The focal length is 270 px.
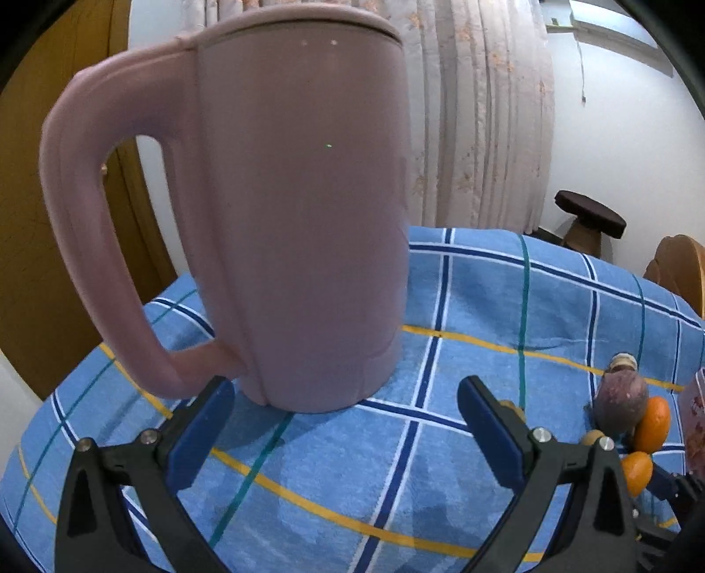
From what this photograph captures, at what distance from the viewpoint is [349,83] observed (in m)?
0.071

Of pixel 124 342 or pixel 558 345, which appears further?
pixel 558 345

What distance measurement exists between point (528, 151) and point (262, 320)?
202.6 cm

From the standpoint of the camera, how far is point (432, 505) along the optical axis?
11.0cm

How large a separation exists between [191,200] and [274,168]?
36 millimetres

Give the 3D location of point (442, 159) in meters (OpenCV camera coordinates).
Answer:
(0.424, -0.613, 0.996)

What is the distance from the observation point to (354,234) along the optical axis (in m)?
0.108

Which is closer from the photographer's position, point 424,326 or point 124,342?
point 124,342

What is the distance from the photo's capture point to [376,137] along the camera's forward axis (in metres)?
0.090

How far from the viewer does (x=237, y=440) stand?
0.148m

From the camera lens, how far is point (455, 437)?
14.1 centimetres

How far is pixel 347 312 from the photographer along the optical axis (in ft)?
0.420

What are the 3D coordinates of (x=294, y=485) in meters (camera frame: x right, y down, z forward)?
(-0.028, 0.104, 0.125)

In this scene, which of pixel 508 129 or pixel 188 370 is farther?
pixel 508 129

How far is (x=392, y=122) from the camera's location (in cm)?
9.2

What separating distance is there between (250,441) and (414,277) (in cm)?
19.1

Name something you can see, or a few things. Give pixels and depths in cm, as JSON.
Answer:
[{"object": "pink jug", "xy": [299, 212], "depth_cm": 9.3}]

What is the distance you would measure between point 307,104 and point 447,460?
7.23 inches
